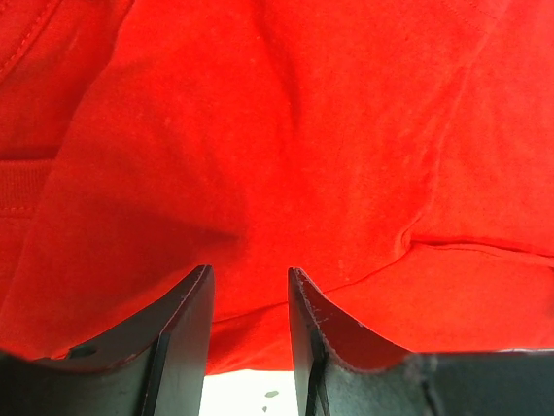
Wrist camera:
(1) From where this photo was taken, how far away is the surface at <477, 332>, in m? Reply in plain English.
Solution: 0.323 meters, roughly.
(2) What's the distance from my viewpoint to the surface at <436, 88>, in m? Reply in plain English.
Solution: Roughly 0.191 meters.
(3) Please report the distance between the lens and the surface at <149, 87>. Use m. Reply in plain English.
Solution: Somewhere near 0.128 meters.
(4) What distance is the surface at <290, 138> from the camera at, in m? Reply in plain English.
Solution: Approximately 0.163 meters.
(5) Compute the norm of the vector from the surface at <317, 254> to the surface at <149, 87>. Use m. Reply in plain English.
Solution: Straight line: 0.115 meters.
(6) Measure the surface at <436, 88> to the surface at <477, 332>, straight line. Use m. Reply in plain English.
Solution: Best guess: 0.231 meters.
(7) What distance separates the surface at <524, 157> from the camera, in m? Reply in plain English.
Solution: Depth: 0.252 meters.
